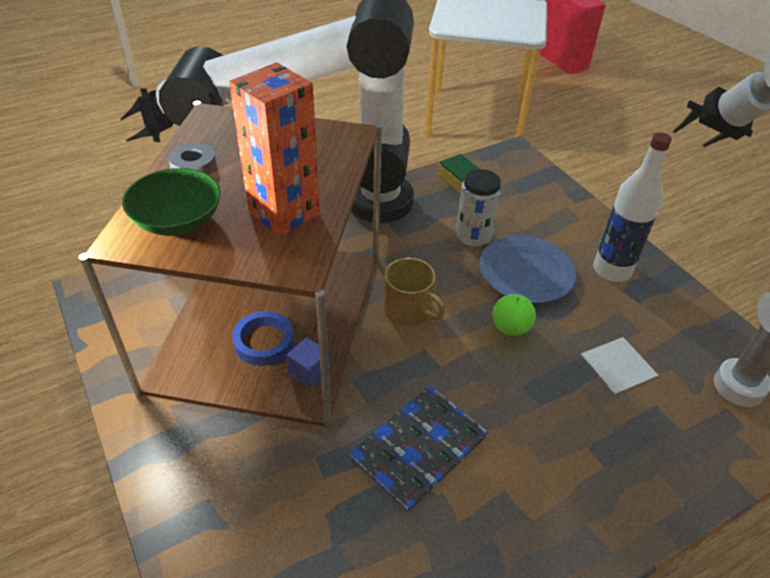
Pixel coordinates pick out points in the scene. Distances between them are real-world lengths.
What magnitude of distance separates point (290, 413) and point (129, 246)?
358mm

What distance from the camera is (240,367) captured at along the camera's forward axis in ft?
3.637

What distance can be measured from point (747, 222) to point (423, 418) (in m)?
1.992

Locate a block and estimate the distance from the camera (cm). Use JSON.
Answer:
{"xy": [305, 362], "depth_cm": 105.8}

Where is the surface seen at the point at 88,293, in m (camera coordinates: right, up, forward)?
(-0.549, -0.008, 1.231)

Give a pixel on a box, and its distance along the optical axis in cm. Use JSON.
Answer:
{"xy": [277, 145], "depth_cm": 80.6}

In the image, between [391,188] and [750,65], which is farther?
[750,65]

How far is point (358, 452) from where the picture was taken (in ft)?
3.291

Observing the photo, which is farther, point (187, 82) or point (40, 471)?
point (40, 471)

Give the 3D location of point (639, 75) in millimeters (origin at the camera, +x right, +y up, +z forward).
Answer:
(1246, 1044, 3262)

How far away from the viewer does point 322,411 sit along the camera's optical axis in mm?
1052

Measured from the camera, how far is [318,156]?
3.385ft

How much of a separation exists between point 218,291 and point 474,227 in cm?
50.5

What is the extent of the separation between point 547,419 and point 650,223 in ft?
1.348

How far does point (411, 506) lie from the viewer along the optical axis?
0.947 meters

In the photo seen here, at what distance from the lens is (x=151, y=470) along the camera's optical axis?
3.231ft

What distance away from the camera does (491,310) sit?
122.9 cm

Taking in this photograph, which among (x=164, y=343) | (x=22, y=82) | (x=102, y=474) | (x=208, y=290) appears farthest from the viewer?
(x=22, y=82)

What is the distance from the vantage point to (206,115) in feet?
3.626
